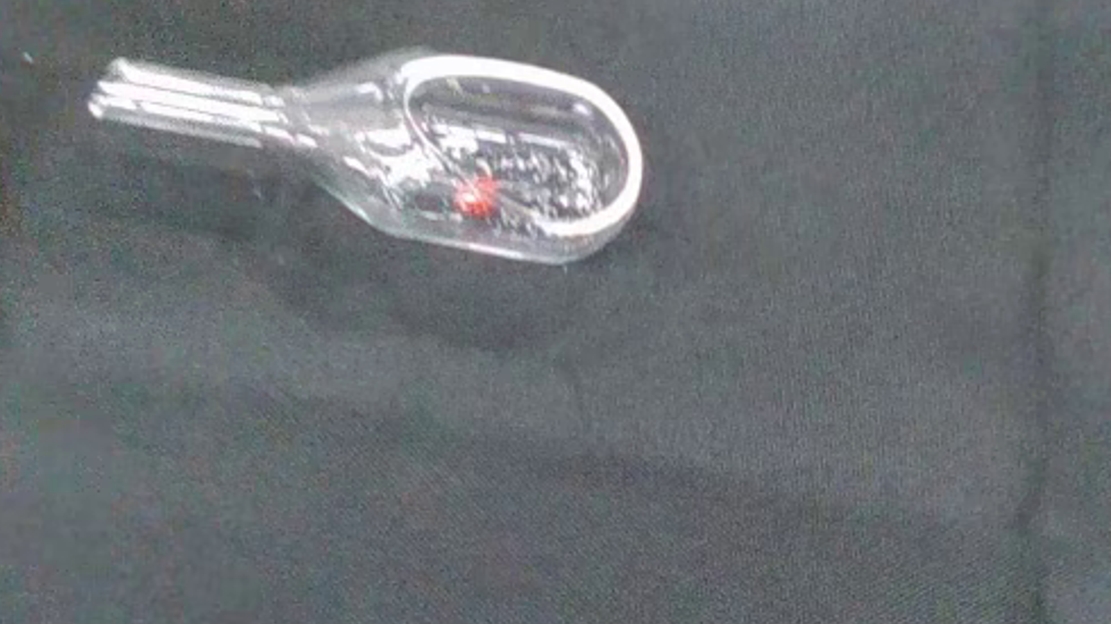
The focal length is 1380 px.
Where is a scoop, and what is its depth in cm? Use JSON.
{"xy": [477, 155], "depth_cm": 26.7}
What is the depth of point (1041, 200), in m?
0.292
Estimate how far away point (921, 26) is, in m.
0.312
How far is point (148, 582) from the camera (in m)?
0.239
